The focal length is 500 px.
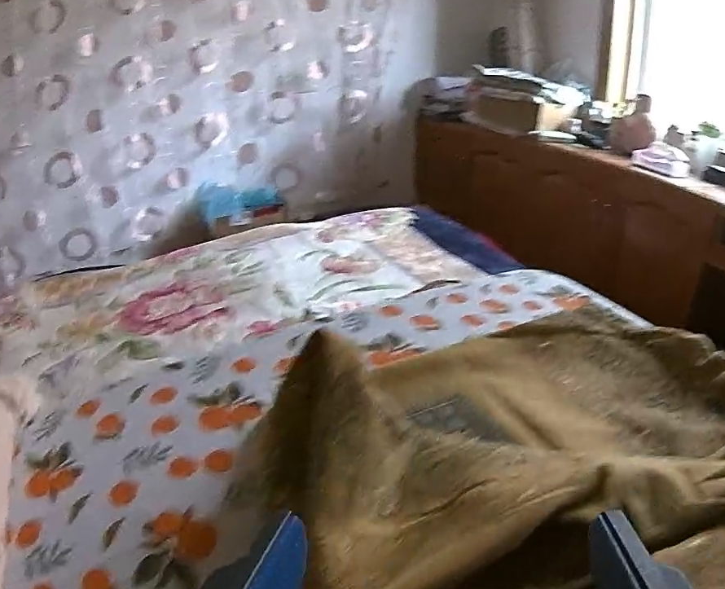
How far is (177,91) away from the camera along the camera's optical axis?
177.3 centimetres

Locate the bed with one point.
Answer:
(150, 370)

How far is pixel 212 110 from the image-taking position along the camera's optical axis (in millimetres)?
1872

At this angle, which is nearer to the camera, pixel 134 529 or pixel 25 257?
pixel 134 529

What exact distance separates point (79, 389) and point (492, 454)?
0.844 metres

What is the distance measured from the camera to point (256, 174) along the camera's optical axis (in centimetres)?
205.0

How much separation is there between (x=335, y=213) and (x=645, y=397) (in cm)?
199.3

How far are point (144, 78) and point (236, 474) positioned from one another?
187.0cm

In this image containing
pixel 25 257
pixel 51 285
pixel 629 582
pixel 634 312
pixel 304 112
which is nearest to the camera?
pixel 629 582

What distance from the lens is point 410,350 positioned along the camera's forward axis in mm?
388

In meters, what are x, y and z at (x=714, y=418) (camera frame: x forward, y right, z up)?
(0.280, 0.242, -0.077)

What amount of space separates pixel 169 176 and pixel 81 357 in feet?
3.779

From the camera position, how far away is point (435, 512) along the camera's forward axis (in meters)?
0.198

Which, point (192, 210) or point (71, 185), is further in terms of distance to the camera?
point (192, 210)

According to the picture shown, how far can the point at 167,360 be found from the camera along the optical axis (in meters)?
0.898

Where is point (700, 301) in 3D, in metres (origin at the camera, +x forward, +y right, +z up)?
(1.246, 0.977, 0.020)

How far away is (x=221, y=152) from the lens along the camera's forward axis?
6.417ft

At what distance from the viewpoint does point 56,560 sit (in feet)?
0.693
